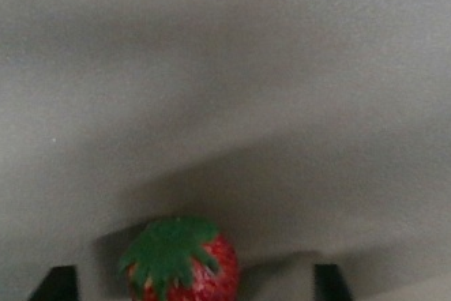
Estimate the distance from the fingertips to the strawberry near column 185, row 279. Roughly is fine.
1 inch

